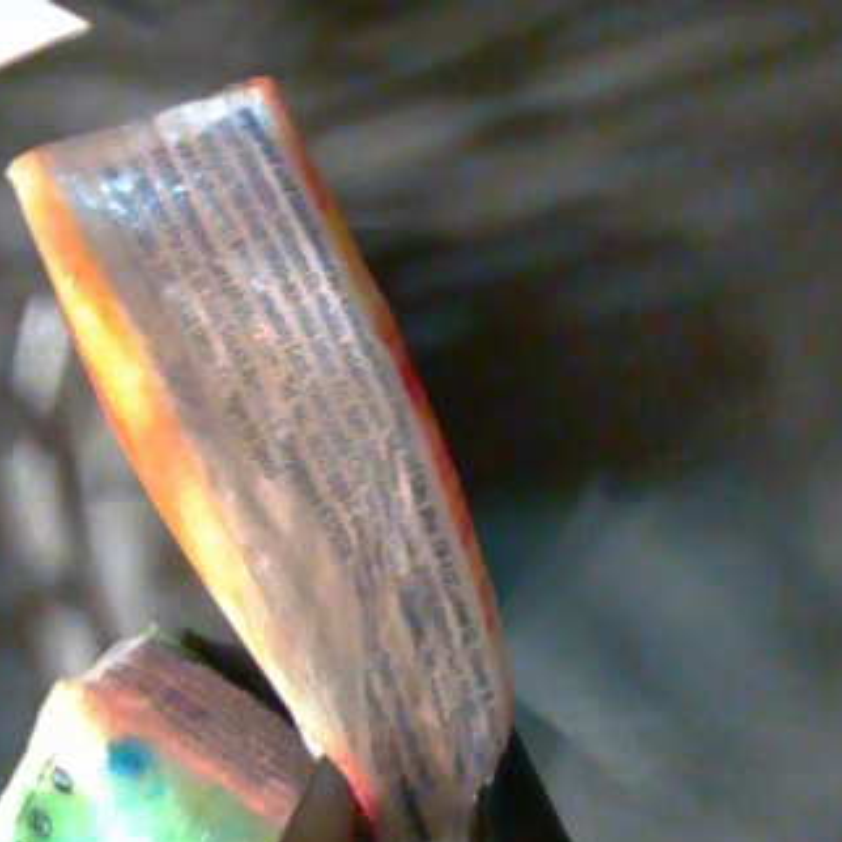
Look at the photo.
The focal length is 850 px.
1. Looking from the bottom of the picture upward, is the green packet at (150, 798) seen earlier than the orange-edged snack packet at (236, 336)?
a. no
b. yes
b.
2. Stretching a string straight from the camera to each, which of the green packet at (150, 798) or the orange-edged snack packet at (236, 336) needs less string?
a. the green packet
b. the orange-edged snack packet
b.
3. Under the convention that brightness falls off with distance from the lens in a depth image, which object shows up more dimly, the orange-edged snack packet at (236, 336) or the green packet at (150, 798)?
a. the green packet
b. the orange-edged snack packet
a.
